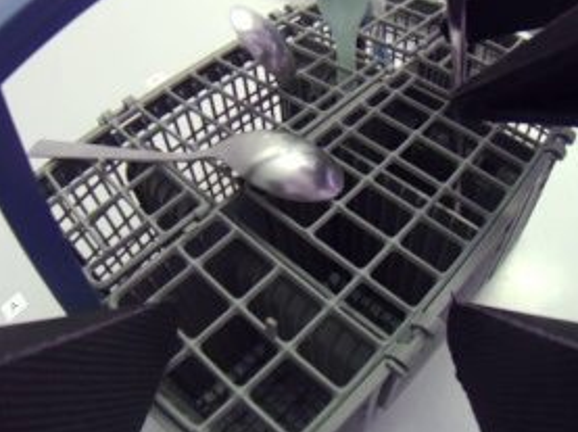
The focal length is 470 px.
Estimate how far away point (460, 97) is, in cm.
13.5
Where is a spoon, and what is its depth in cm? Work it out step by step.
Position in the image: (261, 40)
Opposite edges: (233, 8), (293, 75)
Apparent span = √((293 − 233)² + (75 − 8)²) = 90 px
Actual span ≈ 3.4 cm
Depth = focal length × actual span ÷ apparent span = 470 × 3.4 ÷ 90 = 17.8 cm
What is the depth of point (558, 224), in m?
0.28
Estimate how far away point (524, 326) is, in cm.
7.1
